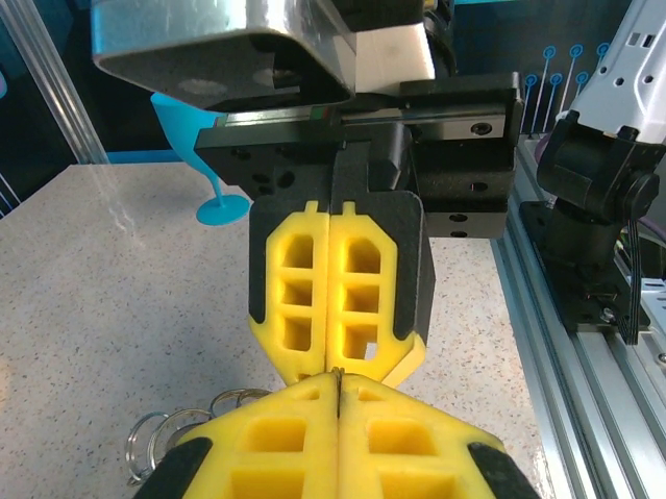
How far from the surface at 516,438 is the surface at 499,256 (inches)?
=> 8.2 in
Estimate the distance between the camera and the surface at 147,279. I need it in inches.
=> 18.5 in
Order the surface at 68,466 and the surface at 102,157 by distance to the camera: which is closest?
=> the surface at 68,466
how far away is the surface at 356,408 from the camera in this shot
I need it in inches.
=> 2.9 in
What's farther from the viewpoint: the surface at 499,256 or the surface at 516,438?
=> the surface at 499,256
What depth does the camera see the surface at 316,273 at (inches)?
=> 4.5 in
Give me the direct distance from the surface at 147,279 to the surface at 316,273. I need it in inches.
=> 16.4 in
